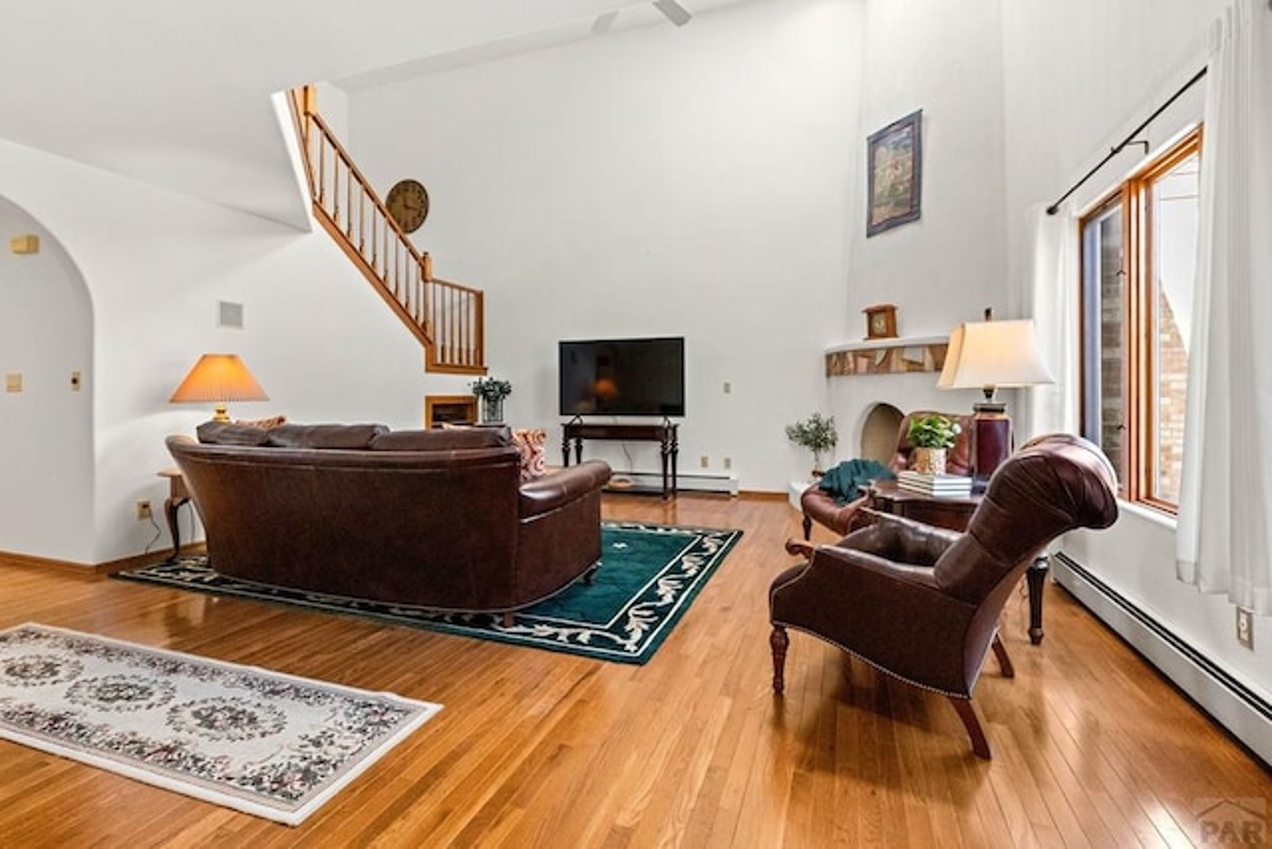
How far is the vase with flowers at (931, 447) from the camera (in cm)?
304.3
